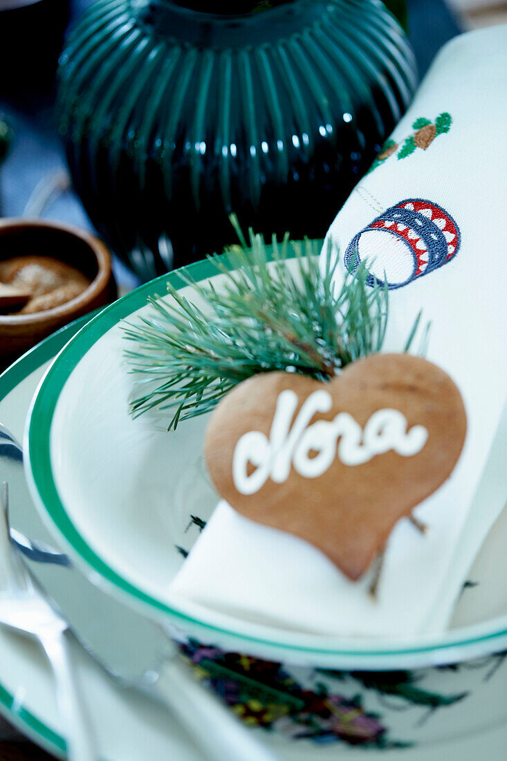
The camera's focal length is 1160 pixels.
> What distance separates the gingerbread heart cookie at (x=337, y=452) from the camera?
around 35.0 cm
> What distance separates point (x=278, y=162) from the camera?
around 49.9 cm
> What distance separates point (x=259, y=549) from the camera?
around 35.9 cm
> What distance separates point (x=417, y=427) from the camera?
around 34.8 cm
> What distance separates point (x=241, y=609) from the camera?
around 34.9 cm
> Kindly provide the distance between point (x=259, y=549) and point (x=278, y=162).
around 20.2 cm
